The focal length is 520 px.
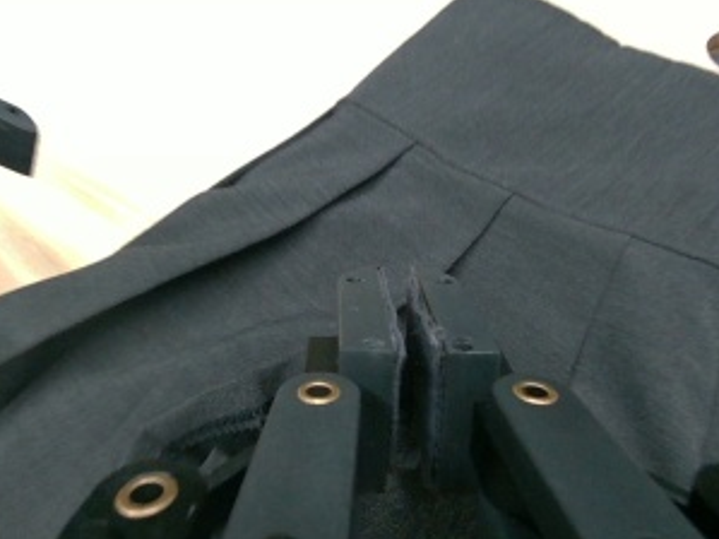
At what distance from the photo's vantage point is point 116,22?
1.145 ft

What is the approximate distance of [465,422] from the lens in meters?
0.080

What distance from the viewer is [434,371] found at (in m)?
0.081

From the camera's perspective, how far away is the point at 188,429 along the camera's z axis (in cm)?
17.1

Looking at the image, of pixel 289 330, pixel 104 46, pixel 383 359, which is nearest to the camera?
pixel 383 359

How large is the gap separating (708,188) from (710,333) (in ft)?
0.221

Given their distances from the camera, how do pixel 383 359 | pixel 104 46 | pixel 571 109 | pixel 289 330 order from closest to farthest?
pixel 383 359, pixel 289 330, pixel 571 109, pixel 104 46

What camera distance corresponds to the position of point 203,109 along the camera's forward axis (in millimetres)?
300

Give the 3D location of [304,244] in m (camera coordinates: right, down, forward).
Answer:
(-0.023, -0.010, 0.217)

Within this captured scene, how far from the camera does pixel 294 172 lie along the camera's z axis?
0.239 m

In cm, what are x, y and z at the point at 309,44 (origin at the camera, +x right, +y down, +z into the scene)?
(-3.2, -14.1, 32.8)

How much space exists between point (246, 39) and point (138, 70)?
0.070 m

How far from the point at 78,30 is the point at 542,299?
344 millimetres

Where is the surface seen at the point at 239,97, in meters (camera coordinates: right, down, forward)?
(-0.071, -0.100, 0.304)

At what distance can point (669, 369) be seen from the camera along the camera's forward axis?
181mm

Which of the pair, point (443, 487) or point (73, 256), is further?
point (73, 256)

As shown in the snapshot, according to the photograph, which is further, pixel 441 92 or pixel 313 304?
pixel 441 92

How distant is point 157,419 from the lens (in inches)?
6.78

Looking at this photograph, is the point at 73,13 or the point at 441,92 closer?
the point at 441,92

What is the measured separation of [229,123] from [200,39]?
0.276 ft

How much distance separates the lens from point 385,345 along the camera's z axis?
0.268 feet

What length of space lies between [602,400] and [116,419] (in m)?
0.165

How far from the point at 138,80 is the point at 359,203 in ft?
0.607
